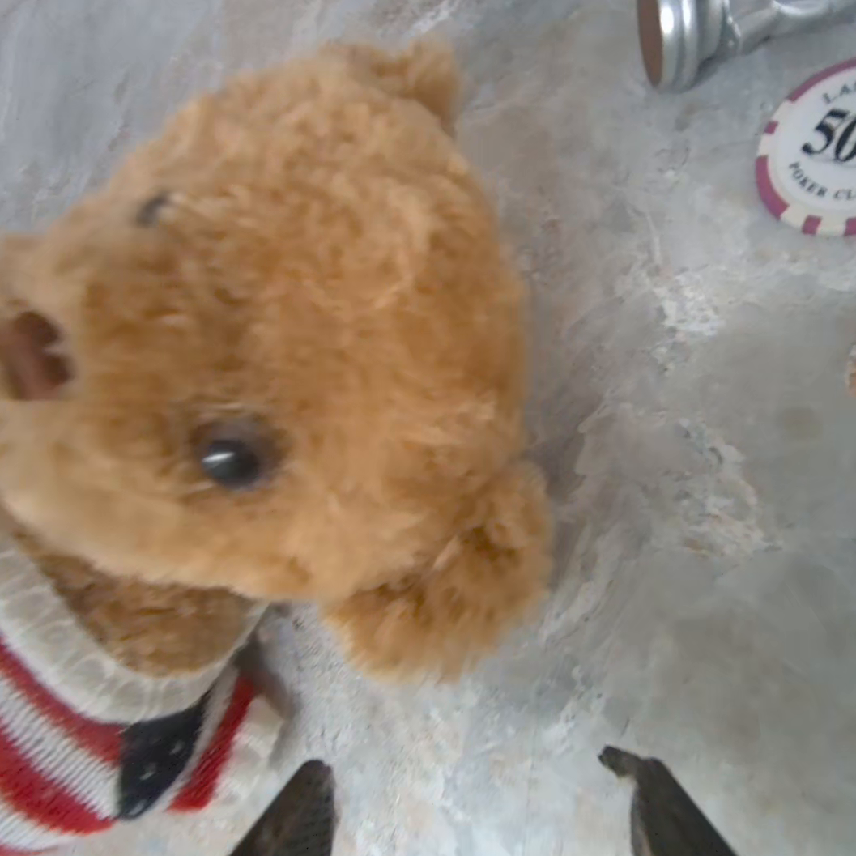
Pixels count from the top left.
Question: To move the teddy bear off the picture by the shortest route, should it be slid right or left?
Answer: Left.

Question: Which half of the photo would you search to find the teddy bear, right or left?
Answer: Left.

